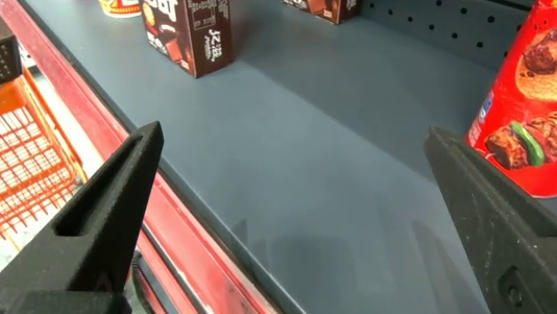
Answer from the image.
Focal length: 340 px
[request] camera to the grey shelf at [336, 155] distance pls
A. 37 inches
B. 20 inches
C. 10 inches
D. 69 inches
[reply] C
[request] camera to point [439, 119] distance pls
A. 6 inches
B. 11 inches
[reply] B
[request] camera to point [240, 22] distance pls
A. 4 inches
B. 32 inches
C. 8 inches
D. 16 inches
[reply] D
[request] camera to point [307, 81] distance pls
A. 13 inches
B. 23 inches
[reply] A
